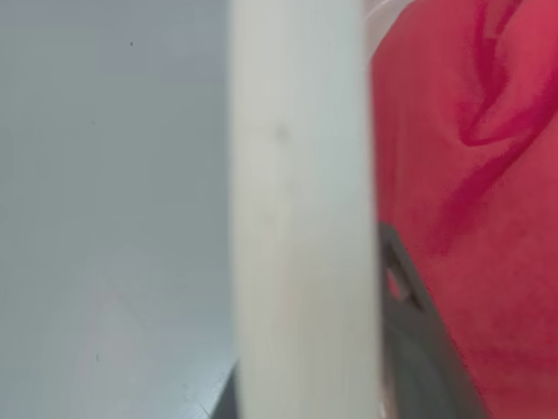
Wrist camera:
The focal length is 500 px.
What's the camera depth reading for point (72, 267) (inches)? ~6.7 inches
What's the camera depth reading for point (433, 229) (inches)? ~5.5 inches
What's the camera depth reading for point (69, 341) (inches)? ~6.7 inches
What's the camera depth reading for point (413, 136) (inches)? ~5.5 inches
